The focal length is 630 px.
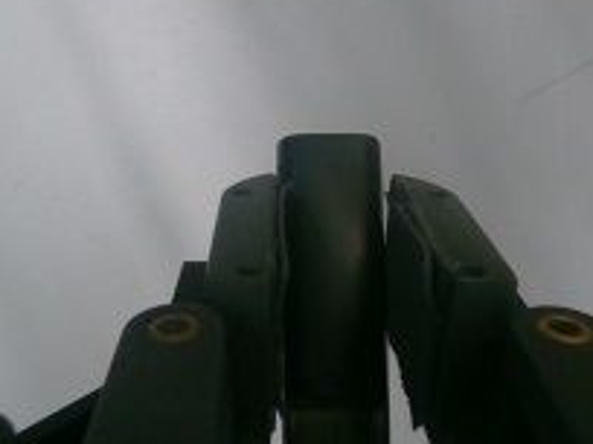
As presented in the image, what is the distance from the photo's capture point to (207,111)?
19.9 centimetres

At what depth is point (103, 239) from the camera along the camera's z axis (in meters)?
0.193

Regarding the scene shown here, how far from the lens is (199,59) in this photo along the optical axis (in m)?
0.201

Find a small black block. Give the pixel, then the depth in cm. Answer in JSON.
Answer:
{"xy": [332, 303], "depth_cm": 9.3}

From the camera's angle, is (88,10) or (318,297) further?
(88,10)

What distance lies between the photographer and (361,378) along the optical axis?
0.092 meters

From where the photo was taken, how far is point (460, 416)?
80 mm

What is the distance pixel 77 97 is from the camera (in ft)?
0.654

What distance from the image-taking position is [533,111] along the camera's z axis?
19.9 centimetres

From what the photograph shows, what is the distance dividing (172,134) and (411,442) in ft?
0.384

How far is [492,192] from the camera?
0.638 ft

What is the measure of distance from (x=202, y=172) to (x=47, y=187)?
49 mm

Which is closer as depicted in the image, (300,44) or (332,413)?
(332,413)

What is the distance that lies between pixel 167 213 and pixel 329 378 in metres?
0.115

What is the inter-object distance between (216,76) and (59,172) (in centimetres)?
5.8

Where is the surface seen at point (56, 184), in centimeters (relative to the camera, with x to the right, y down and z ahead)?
(-7.5, -1.2, 19.5)

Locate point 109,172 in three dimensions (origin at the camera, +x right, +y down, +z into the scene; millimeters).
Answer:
(-59, -15, 196)
